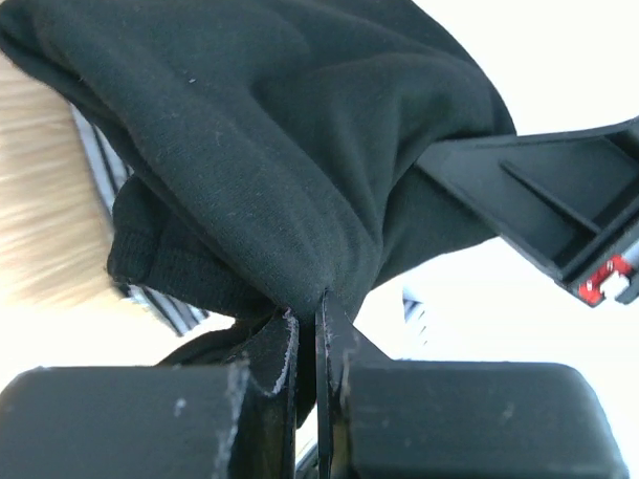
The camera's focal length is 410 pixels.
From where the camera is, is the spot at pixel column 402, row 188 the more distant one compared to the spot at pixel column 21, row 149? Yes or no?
no

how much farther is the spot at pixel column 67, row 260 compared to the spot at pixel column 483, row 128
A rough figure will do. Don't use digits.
five centimetres

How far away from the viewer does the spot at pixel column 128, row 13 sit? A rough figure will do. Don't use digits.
thirteen centimetres

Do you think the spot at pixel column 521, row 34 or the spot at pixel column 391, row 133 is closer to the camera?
the spot at pixel column 391, row 133

